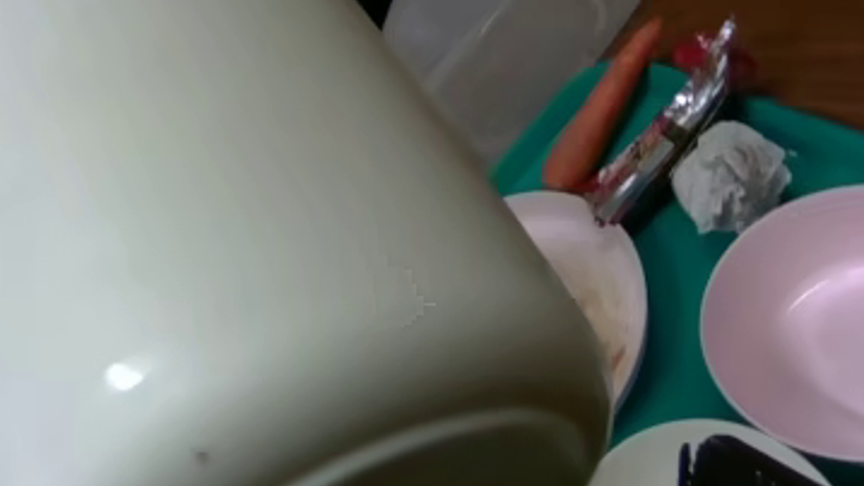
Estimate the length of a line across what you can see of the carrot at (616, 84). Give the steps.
Physical size: about 12.8 cm
Opposite edges: (557, 189), (653, 19)
Size in pixels = sqrt((653 - 557)^2 + (189 - 19)^2) = 195 px
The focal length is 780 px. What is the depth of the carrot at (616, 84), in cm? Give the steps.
Depth = focal length * physical size / size in pixels = 780 * 12.8 / 195 = 51.2 cm
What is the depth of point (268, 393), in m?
0.056
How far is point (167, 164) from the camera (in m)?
0.067
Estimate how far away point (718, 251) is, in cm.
41.7
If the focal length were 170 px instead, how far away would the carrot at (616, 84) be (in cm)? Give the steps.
Depth = focal length * physical size / size in pixels = 170 * 12.8 / 195 = 11.2 cm
